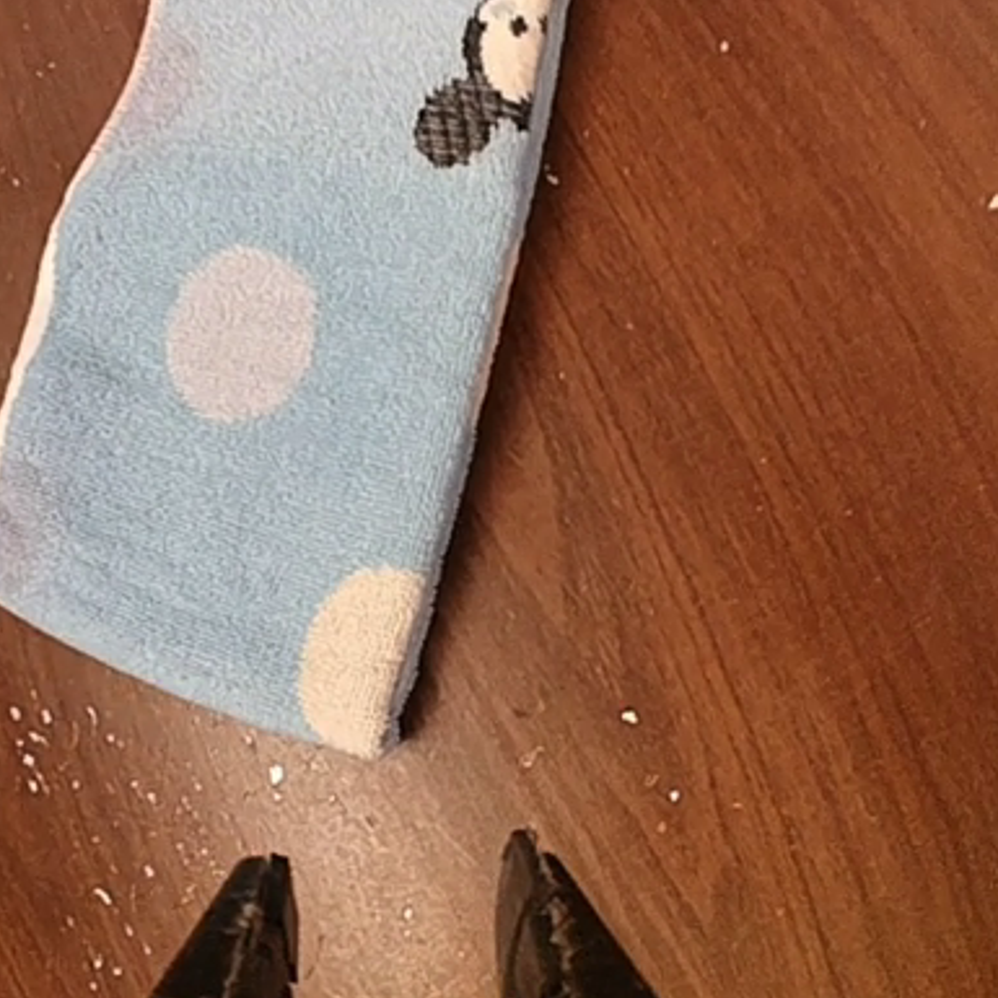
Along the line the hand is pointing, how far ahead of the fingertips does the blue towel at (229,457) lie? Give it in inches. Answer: Something like 5.5 inches.
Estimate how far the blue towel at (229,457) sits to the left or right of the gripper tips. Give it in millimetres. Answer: Looks like 42 millimetres to the left.
